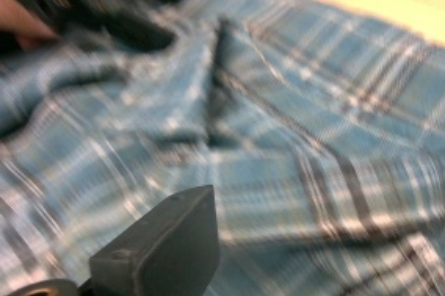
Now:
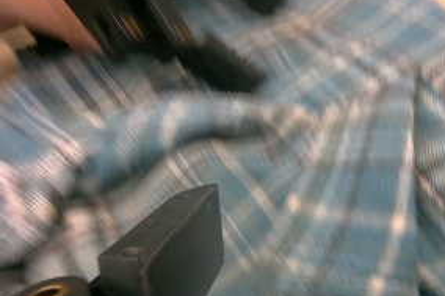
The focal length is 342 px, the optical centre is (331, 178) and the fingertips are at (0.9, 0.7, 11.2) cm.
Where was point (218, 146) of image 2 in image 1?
[92, 88]
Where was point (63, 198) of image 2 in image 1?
out of view
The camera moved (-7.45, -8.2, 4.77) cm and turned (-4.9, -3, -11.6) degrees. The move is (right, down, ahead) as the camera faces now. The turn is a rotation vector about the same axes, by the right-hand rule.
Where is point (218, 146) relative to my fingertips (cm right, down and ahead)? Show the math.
In image 1: (92, 88)
Lens distortion: small
Corrected for the turn = (92, 88) rotated by (4.9, 3, 11.6) degrees = (136, 15)
Parallax in y = 15 - 146 = -131 px
Pixels from centre = 15 - 178 = -163 px
Depth = (focal length * move down - pixels from centre * move ahead) / parallax = (342 * (-8.2) - (-163) * 4.77) / (-131) = (-2804.4 - (-777.51)) / (-131) = -2026.89 / (-131) = 15.5 cm
Right of the camera = (x - centre x) * depth / focal length = (218 - 331) * 15.5 / 342 = -5.1 cm
Down from the camera = (y - centre y) * depth / focal length = (146 - 178) * 15.5 / 342 = -1.5 cm
From the fingertips = (right, down, depth) - fingertips = (-5.1, -1.5, 15.5) - (0.9, 0.7, 11.2) = (-6.0, -2.2, 4.3) cm
Between the fingers? no
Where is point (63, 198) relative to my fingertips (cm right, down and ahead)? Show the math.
In image 1: out of view, so can't triangulate
Depth ~ 15.2 cm
Right of the camera ~ -12.1 cm
Down from the camera ~ 0.9 cm
From the fingertips = (right, down, depth) - fingertips = (-12.1, 0.9, 15.2) - (0.9, 0.7, 11.2) = (-13.0, 0.2, 4.0) cm
Between the fingers? no
